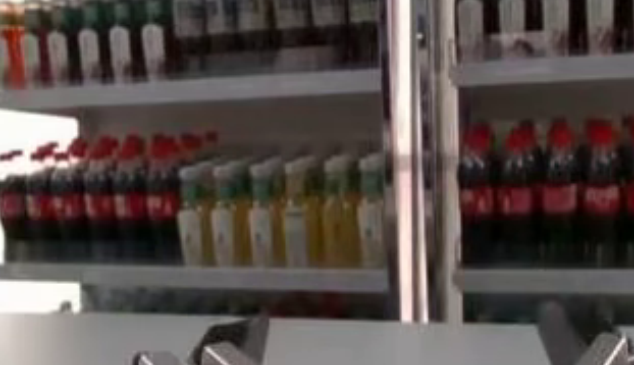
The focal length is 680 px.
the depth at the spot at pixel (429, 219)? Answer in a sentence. From the lens, the spot at pixel (429, 219) is about 109.3 centimetres away.
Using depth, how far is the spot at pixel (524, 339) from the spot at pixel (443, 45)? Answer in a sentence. From the spot at pixel (524, 339) to the spot at pixel (443, 45) it is 65.4 centimetres.
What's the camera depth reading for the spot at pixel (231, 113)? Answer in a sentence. In camera coordinates, the spot at pixel (231, 113) has a depth of 165.2 centimetres.
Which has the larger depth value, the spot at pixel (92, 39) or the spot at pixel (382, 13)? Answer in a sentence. Of the pair the spot at pixel (92, 39) and the spot at pixel (382, 13), the one farther out is the spot at pixel (92, 39).
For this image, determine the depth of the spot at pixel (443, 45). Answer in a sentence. The spot at pixel (443, 45) sits 113.6 centimetres from the camera.
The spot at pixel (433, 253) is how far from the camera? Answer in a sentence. Along the camera's viewing axis, the spot at pixel (433, 253) is 111.7 centimetres out.
